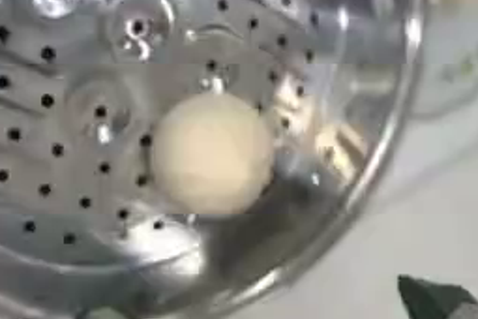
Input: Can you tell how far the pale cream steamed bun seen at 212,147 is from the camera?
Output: 339 mm from the camera.
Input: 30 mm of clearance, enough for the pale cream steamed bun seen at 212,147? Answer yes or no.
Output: no
